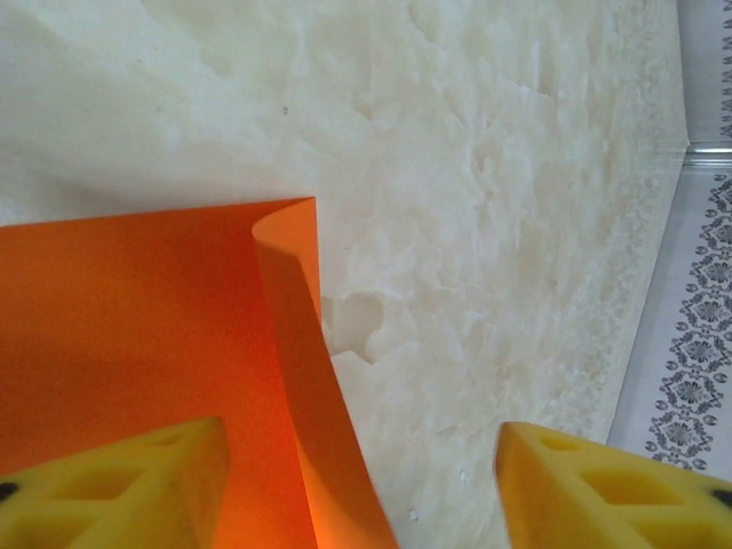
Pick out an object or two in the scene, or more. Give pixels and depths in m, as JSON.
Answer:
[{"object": "paper sheet", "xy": [138, 344], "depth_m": 0.108}]

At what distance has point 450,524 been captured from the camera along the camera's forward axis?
0.27m

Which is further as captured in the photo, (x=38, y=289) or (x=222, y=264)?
(x=222, y=264)

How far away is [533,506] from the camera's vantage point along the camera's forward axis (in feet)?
0.25

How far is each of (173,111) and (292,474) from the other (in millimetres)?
120

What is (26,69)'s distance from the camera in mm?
87

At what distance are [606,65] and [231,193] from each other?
0.33 meters

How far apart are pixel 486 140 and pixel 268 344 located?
0.15 metres

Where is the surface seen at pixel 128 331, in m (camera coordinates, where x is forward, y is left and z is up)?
(0.106, 0.054, -0.013)

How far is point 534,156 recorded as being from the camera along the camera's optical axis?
0.27 metres

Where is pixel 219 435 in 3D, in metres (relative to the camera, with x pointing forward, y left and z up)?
(0.090, 0.028, -0.032)

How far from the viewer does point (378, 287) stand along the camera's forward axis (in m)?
0.18

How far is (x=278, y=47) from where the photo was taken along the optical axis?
0.13 meters

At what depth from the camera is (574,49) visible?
0.928ft

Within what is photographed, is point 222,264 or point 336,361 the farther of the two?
point 336,361

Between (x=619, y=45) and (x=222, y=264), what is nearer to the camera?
(x=222, y=264)

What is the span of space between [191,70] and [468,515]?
0.30 m

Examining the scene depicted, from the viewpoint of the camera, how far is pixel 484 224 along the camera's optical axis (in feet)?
0.77
